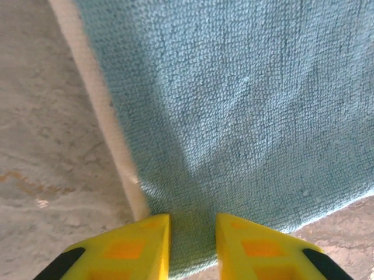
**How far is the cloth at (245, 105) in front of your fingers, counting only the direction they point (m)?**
0.017 m.

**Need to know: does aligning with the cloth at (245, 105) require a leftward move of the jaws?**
No.

